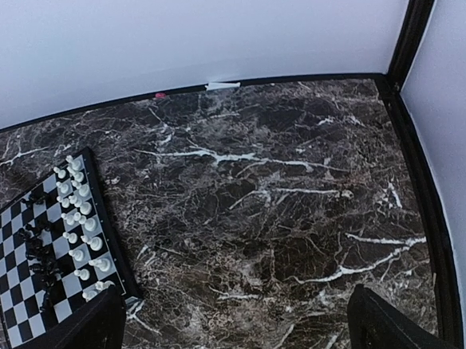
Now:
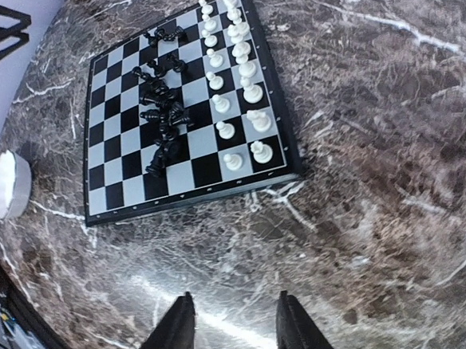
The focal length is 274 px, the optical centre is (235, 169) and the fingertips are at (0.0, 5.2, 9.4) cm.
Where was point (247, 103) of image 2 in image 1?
[94, 251]
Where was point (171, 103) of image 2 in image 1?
[47, 257]
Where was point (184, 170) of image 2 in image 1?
[65, 306]
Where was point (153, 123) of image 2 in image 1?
[38, 274]
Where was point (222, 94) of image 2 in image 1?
[77, 246]
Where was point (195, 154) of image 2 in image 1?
[69, 294]
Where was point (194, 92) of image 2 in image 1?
[60, 247]
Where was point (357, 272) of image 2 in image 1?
out of view
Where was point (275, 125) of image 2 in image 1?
[114, 265]
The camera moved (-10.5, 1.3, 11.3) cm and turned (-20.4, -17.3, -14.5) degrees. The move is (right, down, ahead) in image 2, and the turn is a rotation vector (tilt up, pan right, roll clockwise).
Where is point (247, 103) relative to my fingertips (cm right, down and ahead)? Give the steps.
In image 1: (94, 251)
Lens distortion: too large to triangulate
Depth ≈ 27.9 cm
Right of the camera = (x - centre x) * depth / focal length = (247 - 235) * 27.9 / 274 = 1.2 cm
Down from the camera = (y - centre y) * depth / focal length = (103 - 169) * 27.9 / 274 = -6.7 cm
Offset = (right, down, depth) - fingertips = (1.2, -6.7, 27.9) - (0.0, 5.2, 9.4) = (1.2, -11.9, 18.5) cm
Between the fingers? no
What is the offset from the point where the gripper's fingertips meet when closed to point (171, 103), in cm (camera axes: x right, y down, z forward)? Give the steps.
In image 1: (47, 257)
Lens distortion: too large to triangulate
Depth ≈ 30.6 cm
Right of the camera ≈ -7.4 cm
Down from the camera ≈ -7.7 cm
Offset = (right, down, depth) - fingertips = (-7.4, -7.7, 30.6) - (0.0, 5.2, 9.4) = (-7.4, -12.9, 21.2) cm
Between the fingers? no
